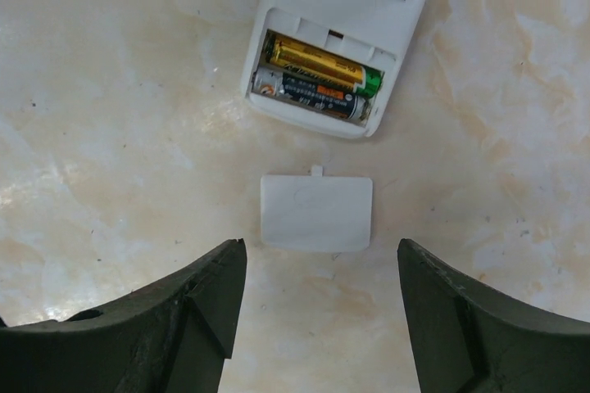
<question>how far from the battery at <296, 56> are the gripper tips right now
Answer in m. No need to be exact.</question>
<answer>about 0.08 metres</answer>
